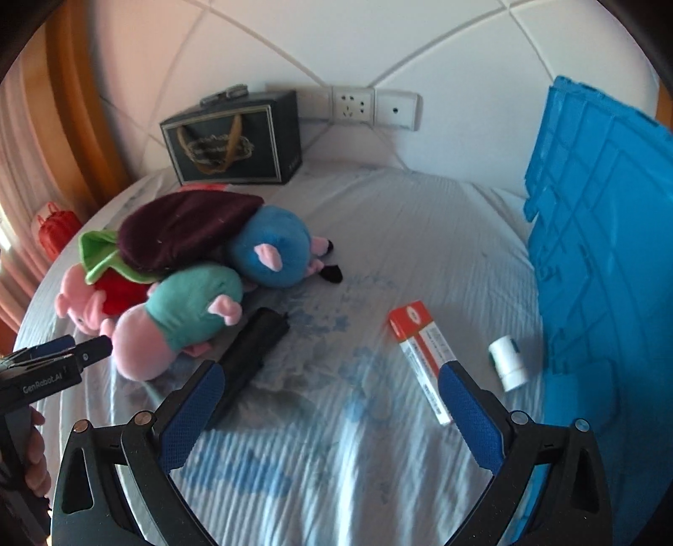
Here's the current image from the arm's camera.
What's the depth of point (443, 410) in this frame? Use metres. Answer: 0.205 m or so.
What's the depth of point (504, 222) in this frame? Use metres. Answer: 0.381 m or so.
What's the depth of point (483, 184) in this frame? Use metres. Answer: 0.463 m or so.
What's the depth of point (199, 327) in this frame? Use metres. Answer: 0.218 m or so.
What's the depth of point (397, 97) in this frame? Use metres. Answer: 0.377 m or so.
